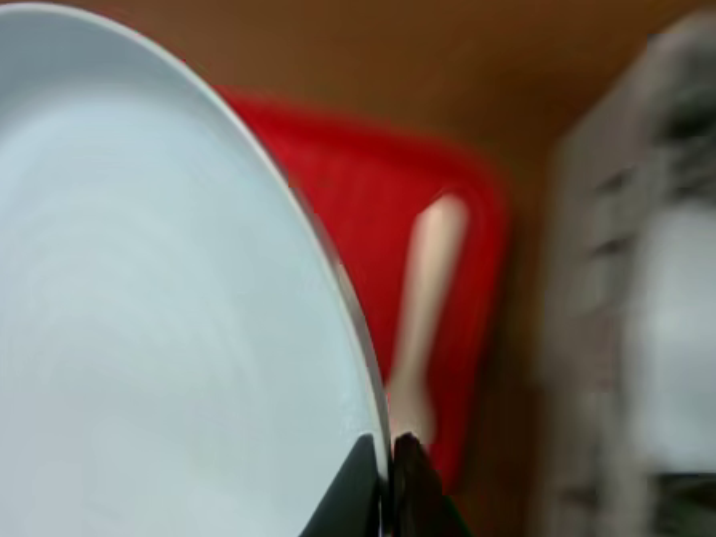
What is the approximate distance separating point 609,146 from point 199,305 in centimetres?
21.4

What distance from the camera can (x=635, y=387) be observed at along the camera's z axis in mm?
191

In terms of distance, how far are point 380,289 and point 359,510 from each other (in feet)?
0.78

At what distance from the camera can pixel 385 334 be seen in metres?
0.29

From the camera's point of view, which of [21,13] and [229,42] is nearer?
[21,13]

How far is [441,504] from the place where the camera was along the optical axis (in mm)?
66

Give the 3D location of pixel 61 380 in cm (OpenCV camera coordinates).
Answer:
(-8.1, 3.1, 14.6)

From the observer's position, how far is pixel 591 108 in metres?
0.32

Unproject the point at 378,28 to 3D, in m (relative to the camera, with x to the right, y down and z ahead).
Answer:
(0.014, -0.159, 0.343)

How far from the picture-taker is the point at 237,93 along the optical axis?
333 millimetres

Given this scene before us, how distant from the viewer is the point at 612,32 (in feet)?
1.10

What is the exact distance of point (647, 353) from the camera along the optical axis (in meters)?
0.19

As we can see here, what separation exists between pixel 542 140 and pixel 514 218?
56 millimetres

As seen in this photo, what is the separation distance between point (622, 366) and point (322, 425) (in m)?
0.14

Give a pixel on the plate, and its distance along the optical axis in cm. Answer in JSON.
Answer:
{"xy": [119, 303], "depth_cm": 13.5}

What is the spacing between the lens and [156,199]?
12.7 cm

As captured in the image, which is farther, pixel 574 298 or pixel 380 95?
pixel 380 95
